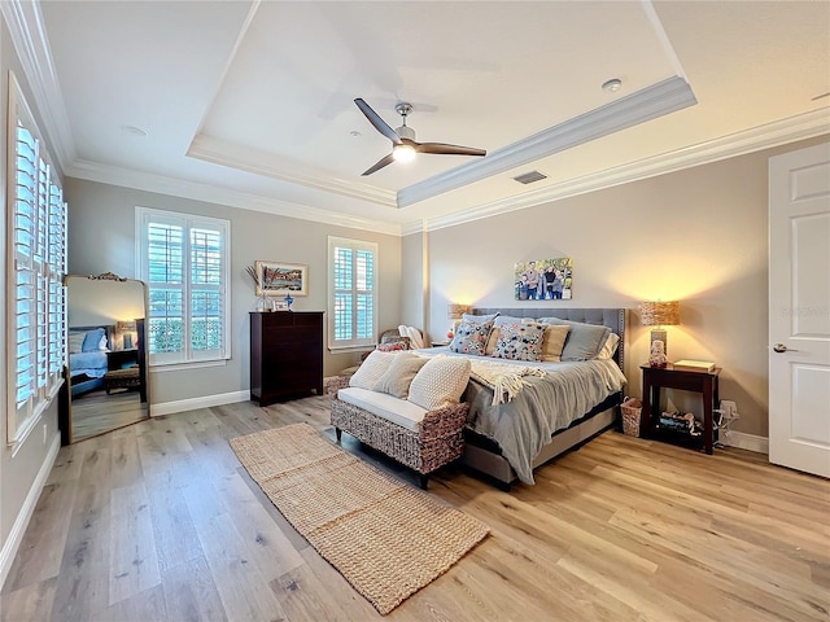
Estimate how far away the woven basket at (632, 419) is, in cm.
350.0
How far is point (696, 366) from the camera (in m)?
3.22
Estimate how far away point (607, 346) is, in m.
3.68
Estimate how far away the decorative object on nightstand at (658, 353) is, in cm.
334.8
